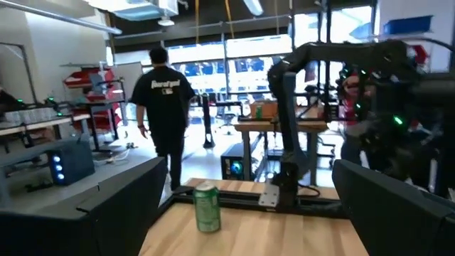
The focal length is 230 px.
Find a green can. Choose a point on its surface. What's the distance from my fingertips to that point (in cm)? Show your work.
Where the fingertips would meet: pixel (251, 170), depth ≈ 11.0 cm
Green can: pixel (206, 194), depth ≈ 57.5 cm
Forward = object depth − fingertip depth = 57.5 − 11.0 = 46.5 cm
Right of the fingertips ≈ -6.8 cm
Down from the fingertips ≈ 14.2 cm
Straight-line distance = √(forward² + right² + down²) = √(46.5² + (-6.8)² + 14.2²) = 49.1 cm
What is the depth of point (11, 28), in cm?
383.9
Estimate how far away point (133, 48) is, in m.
5.227
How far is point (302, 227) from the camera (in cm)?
59.3
